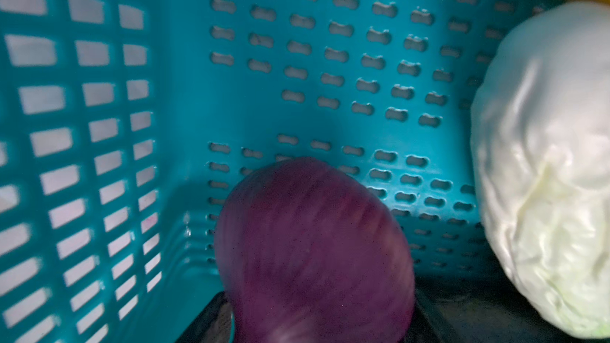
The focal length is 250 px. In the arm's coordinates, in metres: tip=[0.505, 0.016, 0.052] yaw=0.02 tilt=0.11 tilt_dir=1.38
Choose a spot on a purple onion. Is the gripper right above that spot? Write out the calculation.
Purple onion: pixel (316, 260)
Where the gripper would land: (311, 233)
Gap right in the image ≈ 0.001 m
Gap up in the image ≈ 0.032 m, after correcting for the viewing angle (in raw pixels, the point is below the landing spot)
Image right, in the arm's axes = (cos(yaw), sin(yaw)) = (cos(0.02), sin(0.02)) = (1.000, 0.020)
Image up, in the arm's axes = (-sin(yaw), cos(yaw)) = (-0.020, 1.000)
Move = gap right * image right + gap up * image up = 0.001 * (1.000, 0.020) + 0.032 * (-0.020, 1.000) = (0.000, 0.032) m
Goal = tip + move = (0.505, 0.016) + (0.000, 0.032) = (0.505, 0.048) m
Length of the move = sqrt(0.000^2 + 0.032^2) = 0.032 m
Lined up (within 0.02 m)? 0.032 >= 0.02, so no
